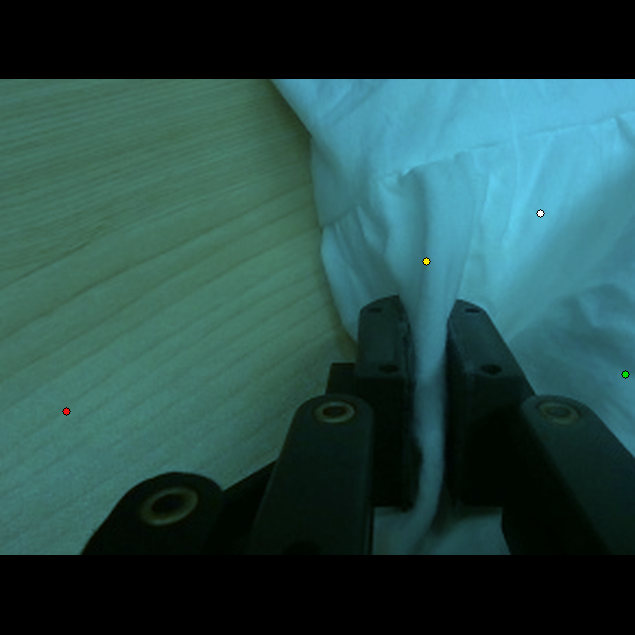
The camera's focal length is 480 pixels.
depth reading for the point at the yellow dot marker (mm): 101
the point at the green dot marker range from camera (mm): 111
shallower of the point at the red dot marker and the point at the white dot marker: point at the red dot marker
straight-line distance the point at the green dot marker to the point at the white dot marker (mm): 58
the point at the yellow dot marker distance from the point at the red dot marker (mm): 85
